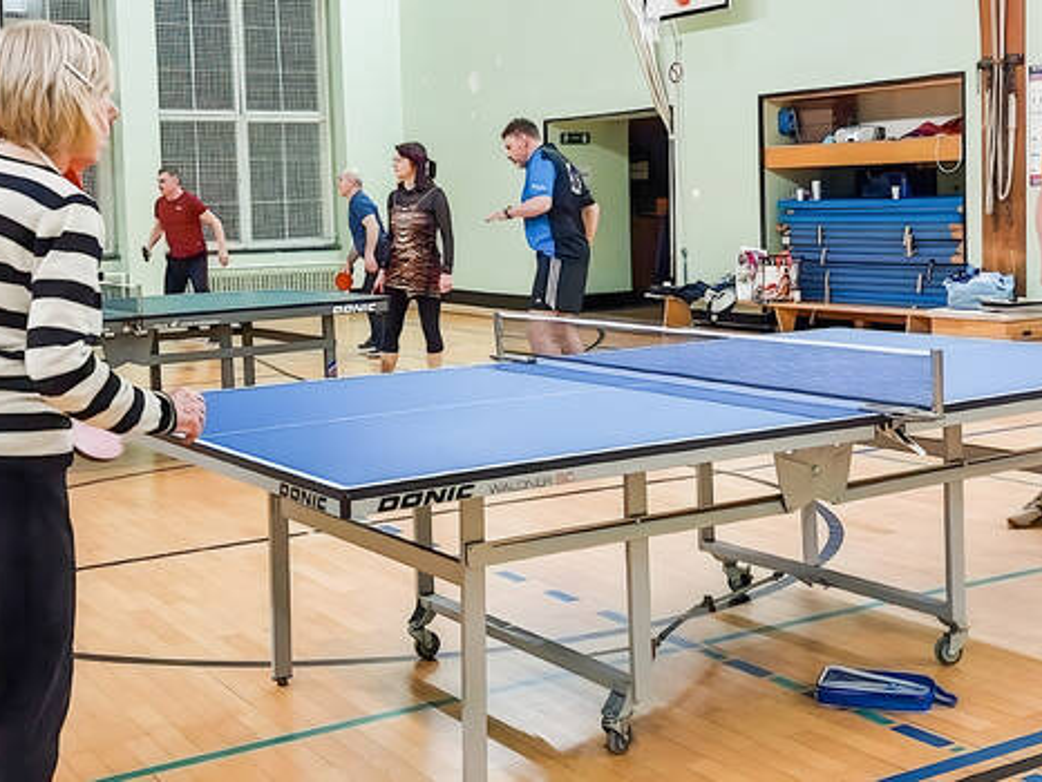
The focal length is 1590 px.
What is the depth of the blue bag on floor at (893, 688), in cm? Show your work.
Opposite edges: (814, 686), (957, 698)
True size ≈ 31.5 cm
Size in the image = sqrt((957 - 814)^2 + (698 - 686)^2) = 144 px
Distance from the camera = focal length * true size / size in the image = 1590 * 31.5 / 144 = 347.8 cm
